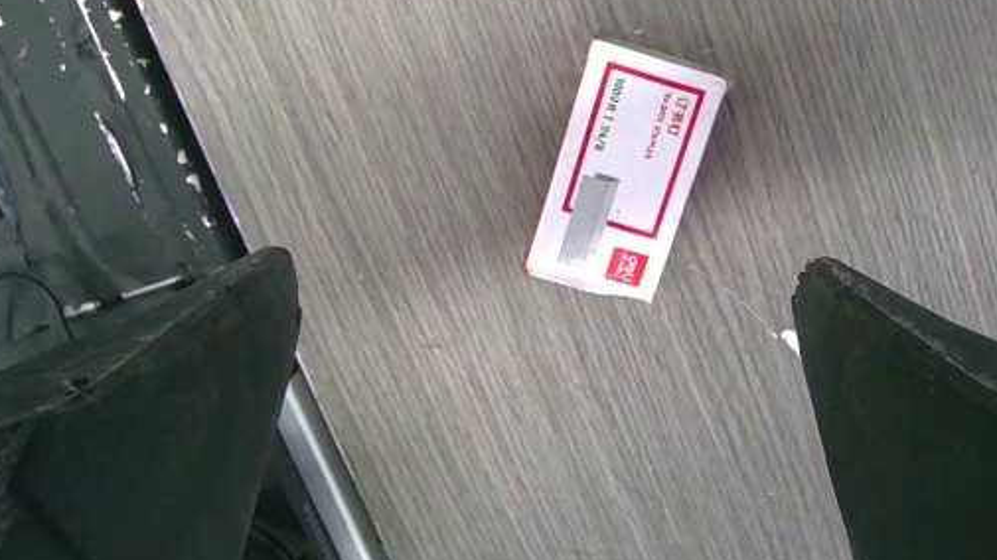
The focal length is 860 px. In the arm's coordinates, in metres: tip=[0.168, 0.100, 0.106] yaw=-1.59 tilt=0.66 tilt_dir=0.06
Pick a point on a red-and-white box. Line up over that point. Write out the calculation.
Red-and-white box: pixel (648, 101)
Spot straight below the gripper: (565, 173)
Gap right in the picture ≈ 0.022 m
Gap up in the picture ≈ 0.019 m
Picture right, in the arm's axes = (cos(yaw), sin(yaw)) = (cos(-1.59), sin(-1.59)) = (-0.019, -1.000)
Picture up, in the arm's axes = (-sin(yaw), cos(yaw)) = (1.000, -0.019)
Move = gap right · picture right + gap up · picture up = 0.022 · (-0.019, -1.000) + 0.019 · (1.000, -0.019) = (0.019, -0.022) m
Goal = tip + move = (0.168, 0.100) + (0.019, -0.022) = (0.187, 0.078) m
Distance to move = √(0.019² + (-0.022)²) = 0.029 m
Already lined up (within 0.02 m)? 0.029 ≥ 0.02, so no
